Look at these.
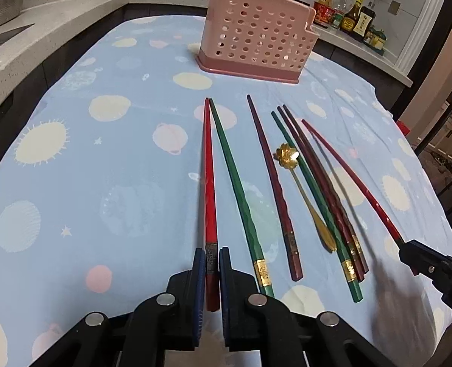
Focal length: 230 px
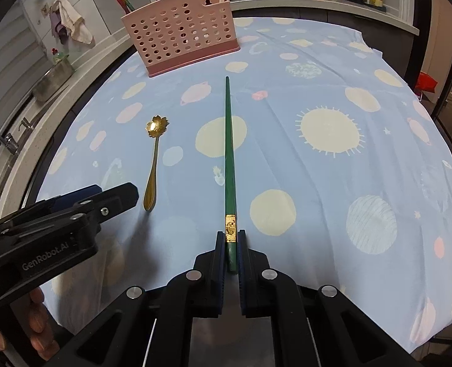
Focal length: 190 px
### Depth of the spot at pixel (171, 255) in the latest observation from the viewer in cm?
13.4 centimetres

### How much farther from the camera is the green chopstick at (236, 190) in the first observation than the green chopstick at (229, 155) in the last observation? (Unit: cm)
3.4 centimetres

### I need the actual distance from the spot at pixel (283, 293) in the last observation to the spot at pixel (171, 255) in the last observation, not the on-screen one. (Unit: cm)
9.5 centimetres

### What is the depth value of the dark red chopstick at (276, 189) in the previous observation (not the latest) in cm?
21.0 centimetres

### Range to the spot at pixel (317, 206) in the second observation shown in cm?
12.8 centimetres

